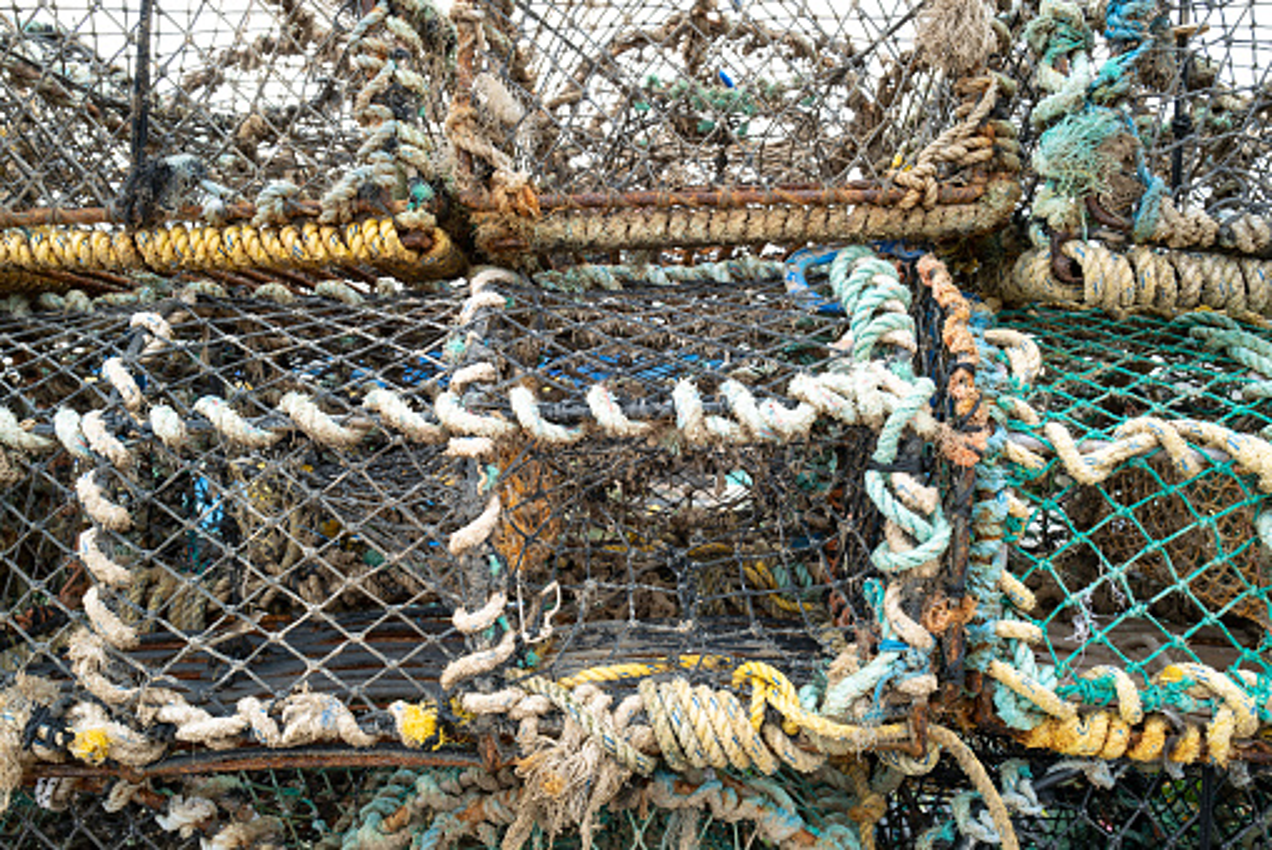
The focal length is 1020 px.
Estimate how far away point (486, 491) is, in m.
0.638
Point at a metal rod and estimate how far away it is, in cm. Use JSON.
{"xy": [735, 196], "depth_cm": 78.9}
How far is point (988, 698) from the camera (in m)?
0.650
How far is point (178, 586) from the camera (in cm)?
87.0
